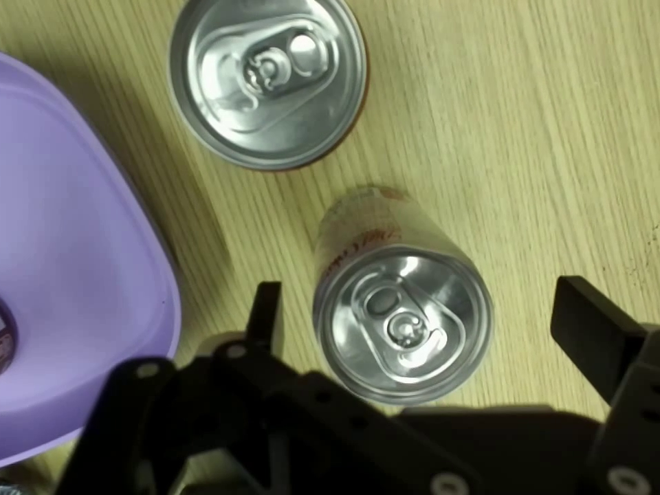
Compare the depth of point column 514, row 249 and the silver can @ column 406, row 327; which is closer to the camera? -> Depth-wise, of point column 514, row 249 and the silver can @ column 406, row 327, the nearer is the silver can @ column 406, row 327.
Given point column 42, row 417 and point column 52, row 34, return the one farther from the camera. -> Given point column 42, row 417 and point column 52, row 34, the farther one from the lens is point column 42, row 417.
Tell me the distance from the viewpoint to point column 207, row 361. (Unit: centimetres) -> The estimated depth of point column 207, row 361 from the camera is 11.4 cm.
Quick check: how far is the silver can @ column 406, row 327 from point column 381, row 139? (Unit: centimetres) -> Straight-line distance, the silver can @ column 406, row 327 to point column 381, row 139: 11.6 cm.
Let me know the depth of point column 381, row 139. (Unit: centimetres) -> From where the picture was taken, point column 381, row 139 is about 24.2 cm away.
